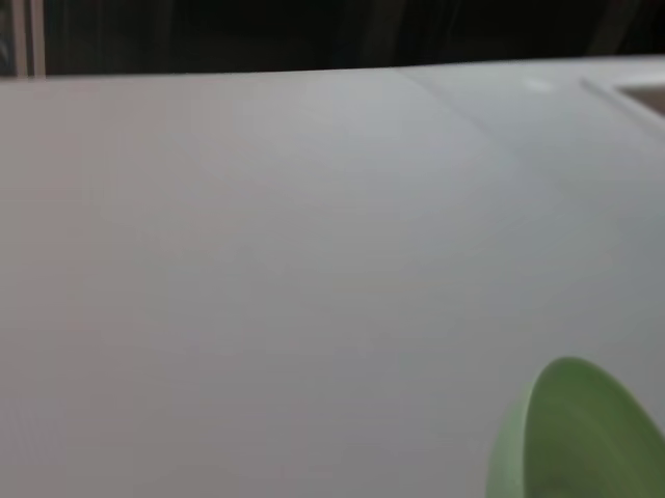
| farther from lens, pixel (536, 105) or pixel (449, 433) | pixel (536, 105) |
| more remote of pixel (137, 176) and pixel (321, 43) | pixel (321, 43) |
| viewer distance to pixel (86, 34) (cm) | 141.6 |
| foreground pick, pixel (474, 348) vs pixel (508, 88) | pixel (474, 348) |
